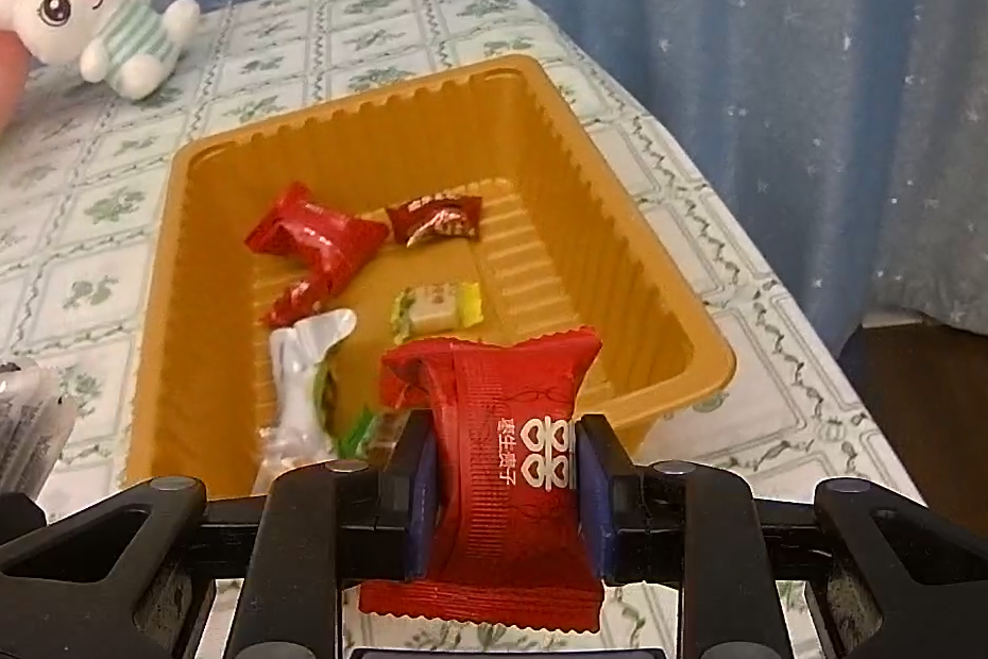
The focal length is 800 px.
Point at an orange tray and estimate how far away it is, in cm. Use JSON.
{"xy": [564, 252], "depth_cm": 38.8}
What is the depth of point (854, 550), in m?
0.073
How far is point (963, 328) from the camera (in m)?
1.222
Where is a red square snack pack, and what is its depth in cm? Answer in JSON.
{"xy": [506, 545], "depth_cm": 12.4}
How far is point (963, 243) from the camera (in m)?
1.135
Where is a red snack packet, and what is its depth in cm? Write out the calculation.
Pixel: (423, 219)
Edges: (391, 225), (480, 213)
Size in pixels = √((480 - 391)² + (225 - 213)²) = 90 px
Physical size ≈ 4.9 cm
Depth = focal length · physical size / size in pixels = 800 · 4.9 / 90 = 43.6 cm
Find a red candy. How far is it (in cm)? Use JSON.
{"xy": [335, 242], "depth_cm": 40.8}
